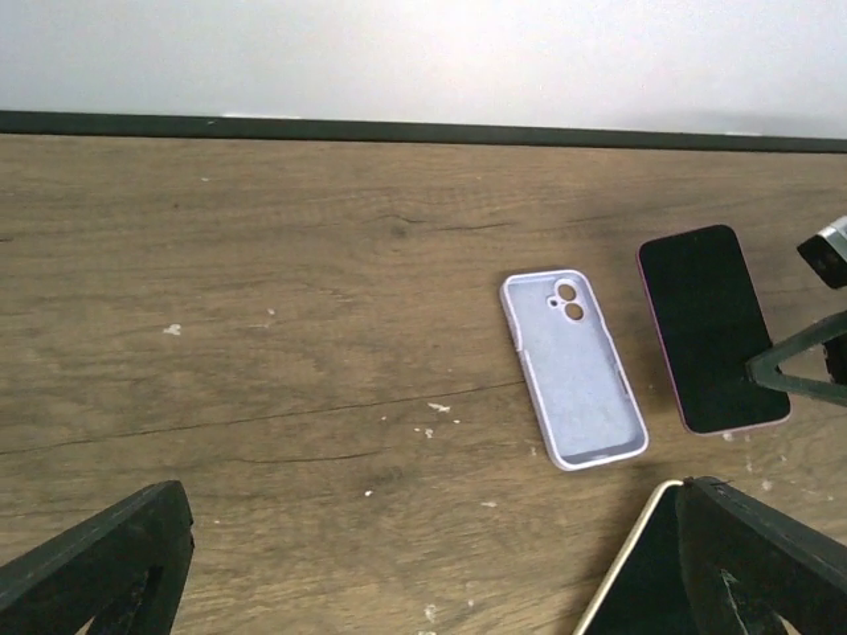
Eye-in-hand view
(1) Lateral offset, tool tip to the phone seen at (698, 285)?
(1) left by 19.3 cm (2) right by 19.3 cm
Solution: (2)
(2) Forward distance along the gripper's pointing direction, fingertips to the phone seen at (698, 285)?
(1) 27.7 cm (2) 41.0 cm
Solution: (1)
